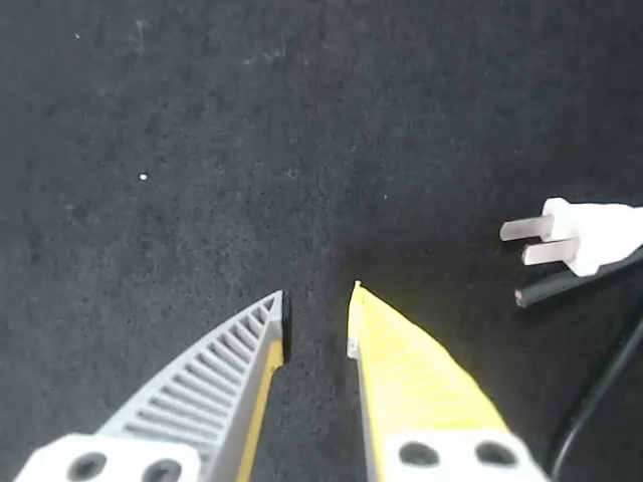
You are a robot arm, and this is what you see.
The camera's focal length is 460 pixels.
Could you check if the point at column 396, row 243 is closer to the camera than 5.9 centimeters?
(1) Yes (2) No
2
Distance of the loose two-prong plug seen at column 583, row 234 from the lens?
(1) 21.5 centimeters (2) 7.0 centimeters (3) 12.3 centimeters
3
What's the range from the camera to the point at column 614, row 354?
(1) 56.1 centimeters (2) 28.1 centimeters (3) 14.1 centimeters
3
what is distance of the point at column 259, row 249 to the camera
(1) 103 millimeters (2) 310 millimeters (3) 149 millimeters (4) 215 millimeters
3
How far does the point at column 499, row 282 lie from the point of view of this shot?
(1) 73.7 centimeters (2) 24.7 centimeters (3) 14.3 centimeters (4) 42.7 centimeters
3
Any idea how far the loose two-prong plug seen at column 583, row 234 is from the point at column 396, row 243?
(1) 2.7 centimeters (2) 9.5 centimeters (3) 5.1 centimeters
3
